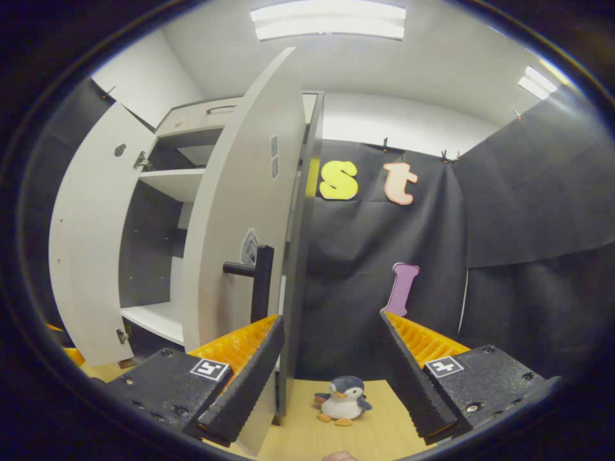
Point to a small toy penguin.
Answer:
[343, 399]

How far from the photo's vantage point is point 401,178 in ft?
2.903

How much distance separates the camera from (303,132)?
15.17 inches

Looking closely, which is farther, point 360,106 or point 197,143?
point 360,106

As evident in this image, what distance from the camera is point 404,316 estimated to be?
759mm

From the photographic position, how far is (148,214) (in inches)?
20.44

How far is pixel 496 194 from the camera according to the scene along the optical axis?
56.7cm

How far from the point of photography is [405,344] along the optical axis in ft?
0.291

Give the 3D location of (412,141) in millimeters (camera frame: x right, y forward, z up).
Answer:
(589, 966, 588)

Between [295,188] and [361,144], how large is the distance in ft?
2.656

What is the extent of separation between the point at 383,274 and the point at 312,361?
0.584 metres

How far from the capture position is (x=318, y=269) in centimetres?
85.6

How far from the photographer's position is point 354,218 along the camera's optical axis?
0.877m

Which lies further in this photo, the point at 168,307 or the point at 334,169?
the point at 334,169

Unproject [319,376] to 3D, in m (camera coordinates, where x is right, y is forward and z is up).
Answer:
(0.040, 0.774, -0.818)

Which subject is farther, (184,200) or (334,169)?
(334,169)

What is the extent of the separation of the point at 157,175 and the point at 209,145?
0.202 meters

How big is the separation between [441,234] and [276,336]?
0.913 metres
